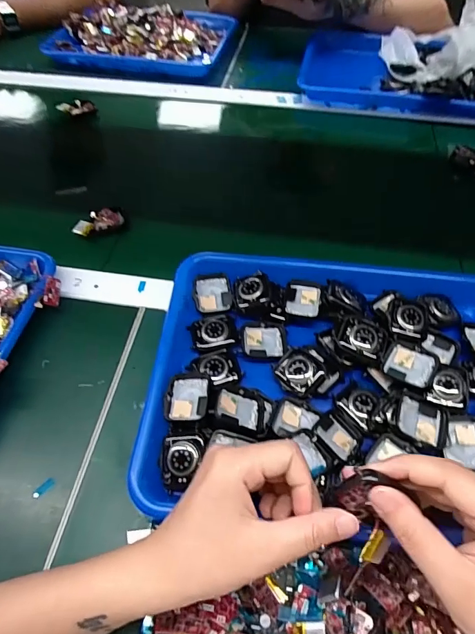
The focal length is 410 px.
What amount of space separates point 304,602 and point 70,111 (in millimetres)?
722

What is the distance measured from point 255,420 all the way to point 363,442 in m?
0.086

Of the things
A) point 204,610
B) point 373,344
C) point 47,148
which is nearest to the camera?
point 204,610

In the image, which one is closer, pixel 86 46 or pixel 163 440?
pixel 163 440

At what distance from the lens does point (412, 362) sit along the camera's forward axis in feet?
1.162

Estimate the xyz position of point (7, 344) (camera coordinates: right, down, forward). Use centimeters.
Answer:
(-21.3, 2.5, 37.4)

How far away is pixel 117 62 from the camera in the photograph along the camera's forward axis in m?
0.748

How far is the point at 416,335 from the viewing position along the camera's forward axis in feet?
1.189

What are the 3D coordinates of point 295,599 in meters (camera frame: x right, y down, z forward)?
(0.039, 0.190, 0.273)

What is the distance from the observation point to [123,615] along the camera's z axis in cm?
22.2

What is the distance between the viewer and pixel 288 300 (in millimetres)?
395

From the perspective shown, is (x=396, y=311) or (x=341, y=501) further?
(x=396, y=311)

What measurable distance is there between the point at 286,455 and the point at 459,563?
9.9 centimetres

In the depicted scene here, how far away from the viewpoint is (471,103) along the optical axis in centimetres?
62.2

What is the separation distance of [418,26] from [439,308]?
0.659 meters

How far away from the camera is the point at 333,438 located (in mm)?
320

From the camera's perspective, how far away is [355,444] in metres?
0.322

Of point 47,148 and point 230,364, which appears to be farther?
point 47,148

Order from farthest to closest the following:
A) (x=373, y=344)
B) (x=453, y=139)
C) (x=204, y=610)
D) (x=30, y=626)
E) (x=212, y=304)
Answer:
(x=453, y=139)
(x=212, y=304)
(x=373, y=344)
(x=204, y=610)
(x=30, y=626)

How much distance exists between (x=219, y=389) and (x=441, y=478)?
0.566ft

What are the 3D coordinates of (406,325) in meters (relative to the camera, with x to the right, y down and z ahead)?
(0.151, 0.008, 0.360)

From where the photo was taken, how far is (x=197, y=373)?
348mm
